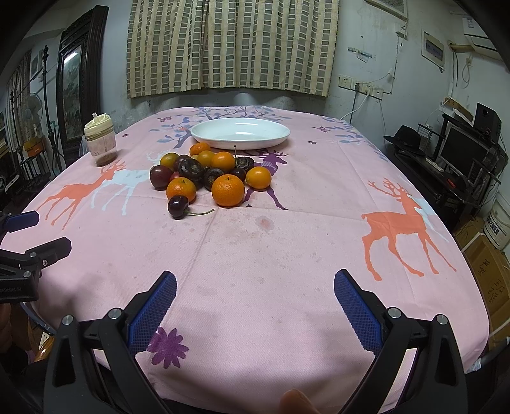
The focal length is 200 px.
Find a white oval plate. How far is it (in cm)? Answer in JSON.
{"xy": [223, 132], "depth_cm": 52.1}
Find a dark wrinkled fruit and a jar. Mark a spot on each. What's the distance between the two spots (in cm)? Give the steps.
Dark wrinkled fruit: at (213, 173), depth ≈ 28.6 cm
Jar: at (99, 135), depth ≈ 32.7 cm
Difference in the image plane ≈ 33.3 cm
Depth difference = 32.7 − 28.6 = 4.1 cm
Straight-line distance = √(difference in the image plane² + depth difference²) = √(33.3² + 4.1²) = 33.6 cm
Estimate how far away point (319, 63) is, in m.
0.860
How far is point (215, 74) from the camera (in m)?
0.918
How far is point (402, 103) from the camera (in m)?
0.959
